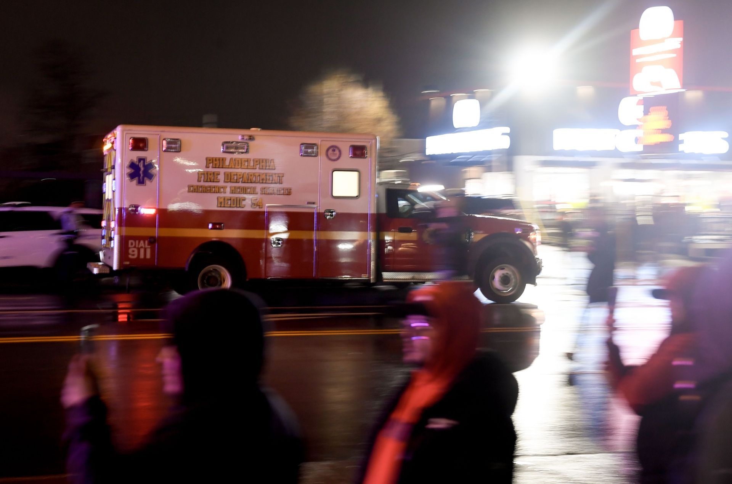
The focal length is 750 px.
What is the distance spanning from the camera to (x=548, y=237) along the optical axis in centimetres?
3148

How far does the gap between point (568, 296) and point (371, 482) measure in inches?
521

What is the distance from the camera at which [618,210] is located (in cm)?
2731

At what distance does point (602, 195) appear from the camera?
1278 centimetres

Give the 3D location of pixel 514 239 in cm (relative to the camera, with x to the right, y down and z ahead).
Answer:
(265, -5, 1331)

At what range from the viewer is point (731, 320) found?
2660 millimetres

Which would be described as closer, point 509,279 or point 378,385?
point 378,385

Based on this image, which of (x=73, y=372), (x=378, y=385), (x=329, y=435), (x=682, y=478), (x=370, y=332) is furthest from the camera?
(x=370, y=332)

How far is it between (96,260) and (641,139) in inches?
843

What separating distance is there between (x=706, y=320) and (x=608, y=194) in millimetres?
26770

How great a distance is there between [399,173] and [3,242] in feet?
77.1

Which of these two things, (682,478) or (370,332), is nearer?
(682,478)

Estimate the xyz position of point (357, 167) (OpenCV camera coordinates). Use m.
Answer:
(-0.14, -1.30, 13.05)

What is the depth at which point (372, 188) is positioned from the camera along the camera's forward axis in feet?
42.9

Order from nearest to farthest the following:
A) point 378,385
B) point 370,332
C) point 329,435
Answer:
point 329,435, point 378,385, point 370,332

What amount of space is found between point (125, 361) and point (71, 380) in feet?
21.4

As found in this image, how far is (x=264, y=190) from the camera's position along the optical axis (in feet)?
42.1

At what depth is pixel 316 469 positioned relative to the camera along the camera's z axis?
473 centimetres

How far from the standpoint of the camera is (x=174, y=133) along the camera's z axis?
12.7m

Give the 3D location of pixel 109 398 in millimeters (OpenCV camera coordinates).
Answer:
(-2298, 1403, 6688)

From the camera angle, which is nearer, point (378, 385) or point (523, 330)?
point (378, 385)

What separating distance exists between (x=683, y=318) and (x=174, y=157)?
427 inches

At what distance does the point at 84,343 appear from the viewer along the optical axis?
222 centimetres
